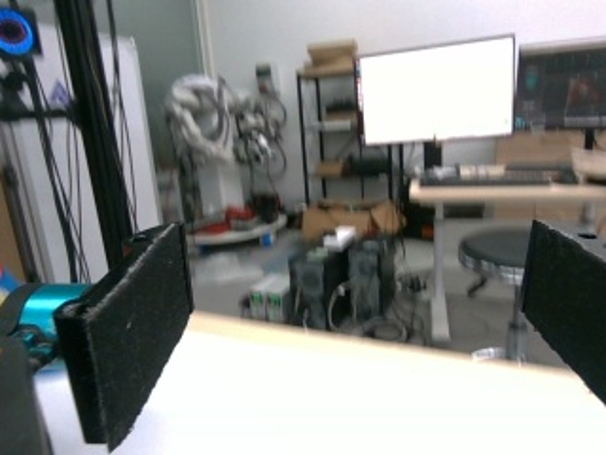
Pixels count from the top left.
1. Which object has the greater depth, pixel (457,177) or pixel (203,122)?
Pixel (203,122) is deeper.
2. Measure the straight-line distance from pixel (404,344) to pixel (142,42). Answer in m.
Looks like 2.90 meters.
3. Which is closer to where the photo was taken from, pixel (142,42) or pixel (404,344)?
Closer: pixel (404,344)
